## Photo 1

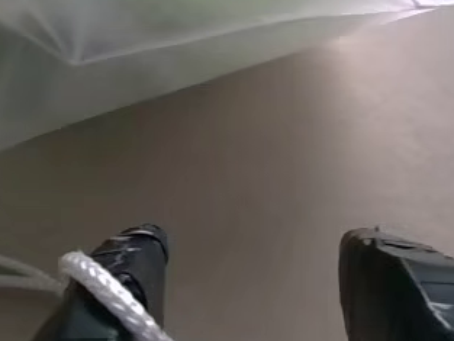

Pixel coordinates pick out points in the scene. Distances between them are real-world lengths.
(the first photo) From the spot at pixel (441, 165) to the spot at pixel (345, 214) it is 4 centimetres.
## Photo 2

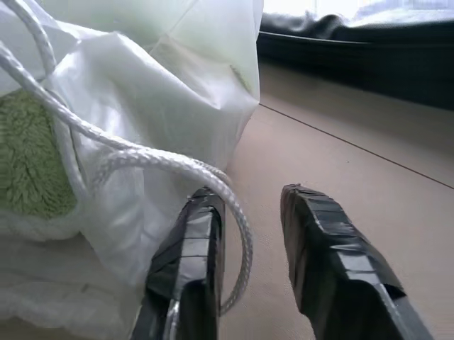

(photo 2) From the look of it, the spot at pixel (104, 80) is 9 centimetres from the camera.
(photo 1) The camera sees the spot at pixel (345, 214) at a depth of 17 centimetres.
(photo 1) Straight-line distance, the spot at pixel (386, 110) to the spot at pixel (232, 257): 8 centimetres.
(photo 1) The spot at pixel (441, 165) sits 18 centimetres from the camera.
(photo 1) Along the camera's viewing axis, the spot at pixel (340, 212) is 17 centimetres out.
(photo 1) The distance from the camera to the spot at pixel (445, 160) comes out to 18 centimetres.
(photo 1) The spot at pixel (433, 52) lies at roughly 21 centimetres from the camera.
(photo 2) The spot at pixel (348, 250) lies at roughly 6 centimetres from the camera.
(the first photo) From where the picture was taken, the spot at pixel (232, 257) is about 15 centimetres away.
